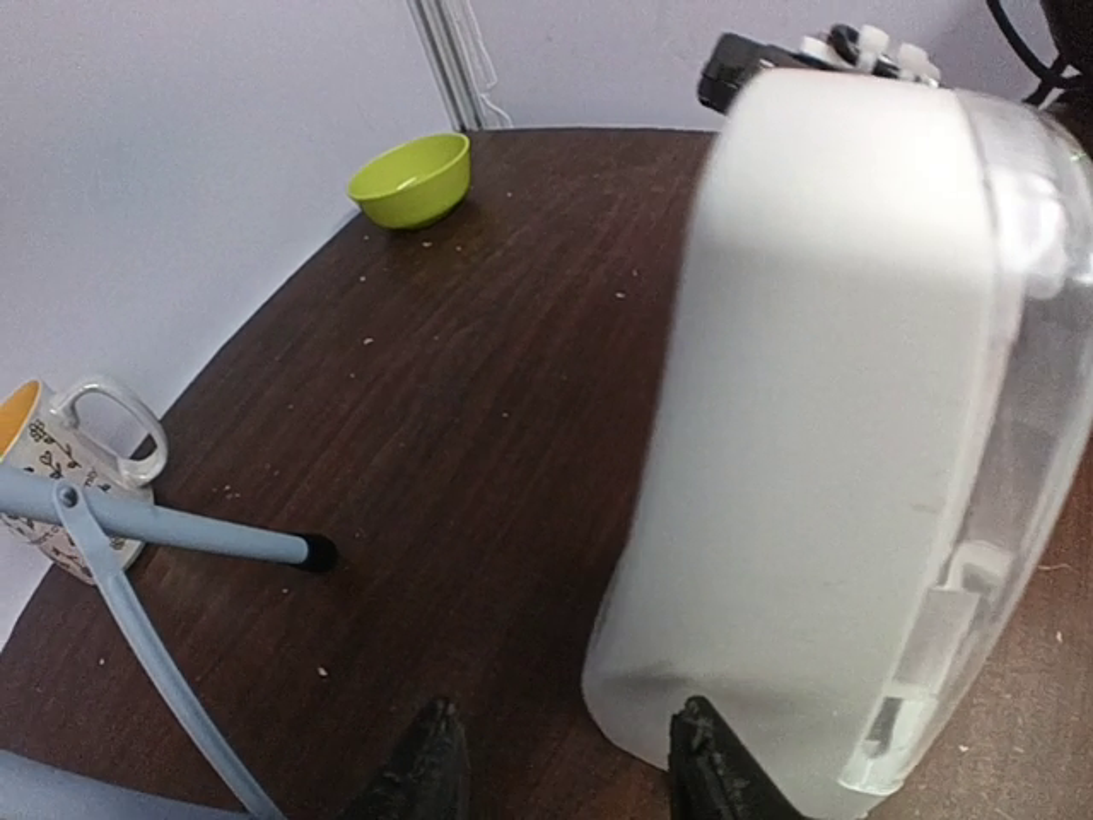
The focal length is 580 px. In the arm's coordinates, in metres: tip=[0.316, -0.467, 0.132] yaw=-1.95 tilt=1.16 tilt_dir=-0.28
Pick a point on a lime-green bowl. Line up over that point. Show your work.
Lime-green bowl: pixel (407, 204)
Going straight down, the gripper lands at: (639, 787)
Error right in the picture ≈ -0.145 m
Error up in the picture ≈ 0.390 m
Picture right, in the arm's axes = (cos(yaw), sin(yaw)) = (cos(-1.95), sin(-1.95)) = (-0.370, -0.929)
Picture up, in the arm's axes = (-sin(yaw), cos(yaw)) = (0.929, -0.370)
Move = error right × picture right + error up × picture up = -0.145 × (-0.370, -0.929) + 0.390 × (0.929, -0.370) = (0.416, -0.010) m
Target = tip + move = (0.316, -0.467) + (0.416, -0.010) = (0.732, -0.477) m
Distance to move = √(0.416² + (-0.010)²) = 0.416 m
Lined up already (within 0.02 m)? 0.416 ≥ 0.02, so no
